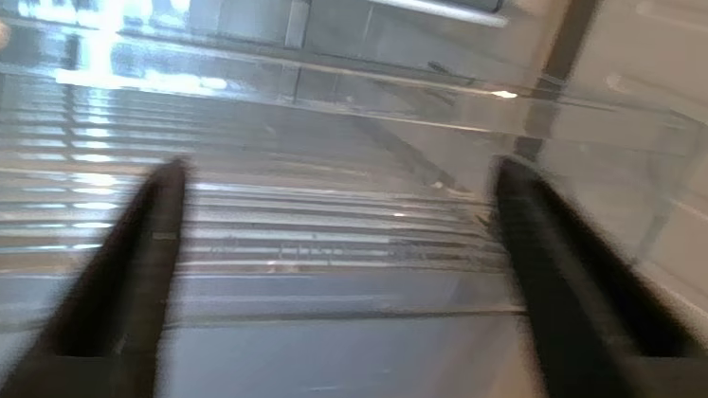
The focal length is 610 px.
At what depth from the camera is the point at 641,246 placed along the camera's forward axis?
17.03 inches

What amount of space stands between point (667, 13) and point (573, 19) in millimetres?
78

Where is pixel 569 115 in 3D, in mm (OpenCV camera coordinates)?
(163, -65, 486)

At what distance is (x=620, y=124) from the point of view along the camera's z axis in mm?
448

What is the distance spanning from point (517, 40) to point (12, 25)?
40.1 centimetres

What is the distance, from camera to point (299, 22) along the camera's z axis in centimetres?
46.5

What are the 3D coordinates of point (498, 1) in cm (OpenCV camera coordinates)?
(12.2, -17.0, 53.6)

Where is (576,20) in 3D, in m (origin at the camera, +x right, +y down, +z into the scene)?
(0.169, -0.138, 0.484)

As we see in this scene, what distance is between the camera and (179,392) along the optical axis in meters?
0.460

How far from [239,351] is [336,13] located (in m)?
0.274

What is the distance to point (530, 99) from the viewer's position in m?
0.520

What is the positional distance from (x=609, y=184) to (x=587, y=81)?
0.265 feet

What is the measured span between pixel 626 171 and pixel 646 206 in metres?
0.028

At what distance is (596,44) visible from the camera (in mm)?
468

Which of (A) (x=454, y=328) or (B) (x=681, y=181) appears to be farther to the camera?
(A) (x=454, y=328)

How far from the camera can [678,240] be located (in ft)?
1.347

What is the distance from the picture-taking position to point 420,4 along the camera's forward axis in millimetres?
498

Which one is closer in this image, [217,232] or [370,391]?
[217,232]

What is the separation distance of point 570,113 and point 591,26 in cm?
6.6

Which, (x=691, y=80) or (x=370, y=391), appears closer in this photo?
(x=691, y=80)

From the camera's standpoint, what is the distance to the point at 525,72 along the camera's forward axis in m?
0.552
